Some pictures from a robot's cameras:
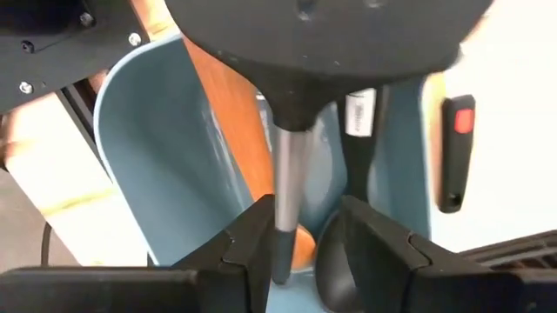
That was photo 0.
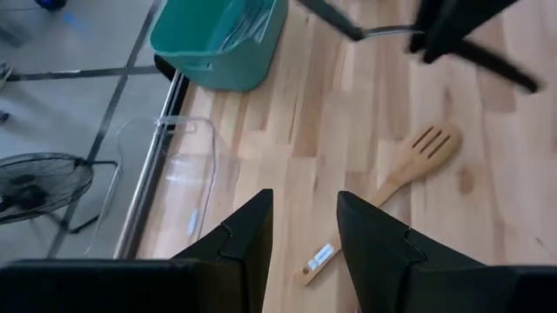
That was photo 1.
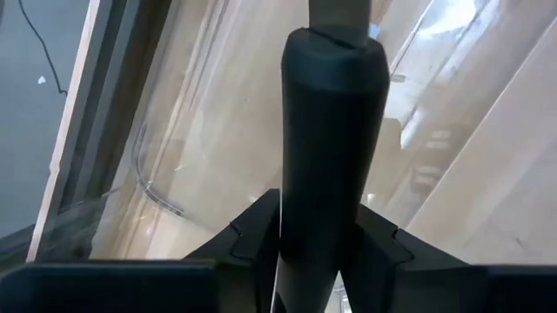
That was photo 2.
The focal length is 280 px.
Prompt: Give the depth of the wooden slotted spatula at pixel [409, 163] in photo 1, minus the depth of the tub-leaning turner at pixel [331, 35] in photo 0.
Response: 0.323 metres.

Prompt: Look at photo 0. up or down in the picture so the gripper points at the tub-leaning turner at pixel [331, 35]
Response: Up.

